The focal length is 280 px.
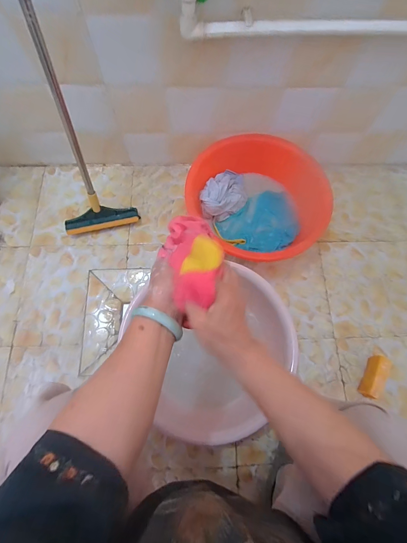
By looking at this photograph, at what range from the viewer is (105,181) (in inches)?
36.62

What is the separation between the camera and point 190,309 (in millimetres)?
351

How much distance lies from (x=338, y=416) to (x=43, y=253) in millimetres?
865

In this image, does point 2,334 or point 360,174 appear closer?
point 2,334

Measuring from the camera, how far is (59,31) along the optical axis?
0.577 m

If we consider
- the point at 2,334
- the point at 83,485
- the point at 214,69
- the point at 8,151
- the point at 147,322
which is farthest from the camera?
the point at 8,151

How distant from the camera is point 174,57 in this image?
639mm

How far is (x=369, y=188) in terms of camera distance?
35.61 inches

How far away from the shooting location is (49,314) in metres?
0.787

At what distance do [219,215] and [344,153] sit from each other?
1.551ft

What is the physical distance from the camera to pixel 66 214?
35.20 inches

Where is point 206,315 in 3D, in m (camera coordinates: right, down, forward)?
(0.004, 0.054, 0.344)

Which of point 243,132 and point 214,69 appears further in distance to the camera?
point 243,132

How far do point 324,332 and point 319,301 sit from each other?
0.089 m

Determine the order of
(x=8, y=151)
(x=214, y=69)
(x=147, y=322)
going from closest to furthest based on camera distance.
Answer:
1. (x=147, y=322)
2. (x=214, y=69)
3. (x=8, y=151)

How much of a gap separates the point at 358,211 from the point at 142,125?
73.2 centimetres

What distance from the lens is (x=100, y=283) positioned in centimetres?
83.0

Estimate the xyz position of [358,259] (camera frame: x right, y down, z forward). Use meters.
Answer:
(0.474, -0.036, 0.855)

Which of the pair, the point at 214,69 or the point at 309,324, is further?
the point at 309,324

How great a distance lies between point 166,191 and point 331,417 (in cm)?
80.9

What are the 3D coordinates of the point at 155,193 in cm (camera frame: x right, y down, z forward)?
(-16.0, -25.8, 92.7)

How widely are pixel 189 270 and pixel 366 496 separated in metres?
0.271

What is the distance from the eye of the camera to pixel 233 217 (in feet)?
2.843
